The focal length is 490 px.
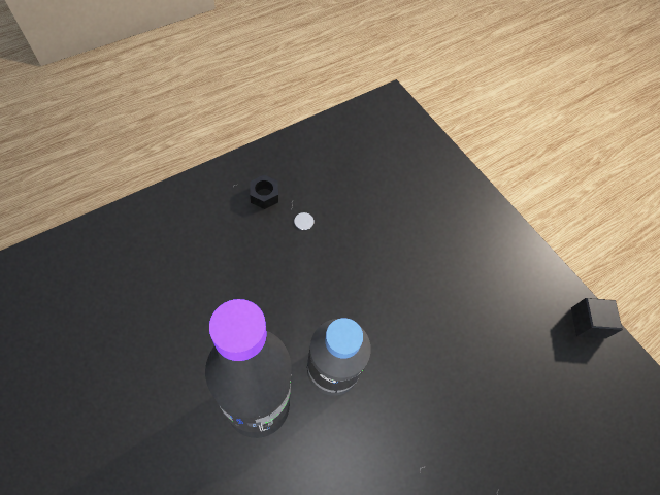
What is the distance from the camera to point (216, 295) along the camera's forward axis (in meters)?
0.518

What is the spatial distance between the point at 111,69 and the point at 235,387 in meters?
1.637

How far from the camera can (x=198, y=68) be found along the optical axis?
167.9 centimetres

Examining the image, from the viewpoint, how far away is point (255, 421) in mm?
370

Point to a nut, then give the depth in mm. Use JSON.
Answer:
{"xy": [261, 185], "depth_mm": 577}

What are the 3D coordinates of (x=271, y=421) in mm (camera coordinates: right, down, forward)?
(-47, 140, 397)

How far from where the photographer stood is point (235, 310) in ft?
0.887

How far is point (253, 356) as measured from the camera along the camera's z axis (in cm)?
27.6

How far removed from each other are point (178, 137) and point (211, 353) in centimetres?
132.4

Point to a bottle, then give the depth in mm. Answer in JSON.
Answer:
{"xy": [248, 369], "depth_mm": 294}

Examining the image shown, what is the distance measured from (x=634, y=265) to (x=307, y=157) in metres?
1.259

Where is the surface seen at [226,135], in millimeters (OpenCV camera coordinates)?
(-326, -352, 1555)

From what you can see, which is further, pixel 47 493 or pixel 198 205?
pixel 198 205

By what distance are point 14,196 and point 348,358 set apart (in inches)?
53.55

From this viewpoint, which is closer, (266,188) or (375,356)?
(375,356)

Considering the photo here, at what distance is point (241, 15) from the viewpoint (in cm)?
181.9

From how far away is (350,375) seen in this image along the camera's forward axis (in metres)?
0.415

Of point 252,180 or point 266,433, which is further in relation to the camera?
point 252,180

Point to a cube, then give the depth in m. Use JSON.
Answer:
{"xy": [596, 318], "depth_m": 0.505}

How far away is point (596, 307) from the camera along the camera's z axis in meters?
0.511
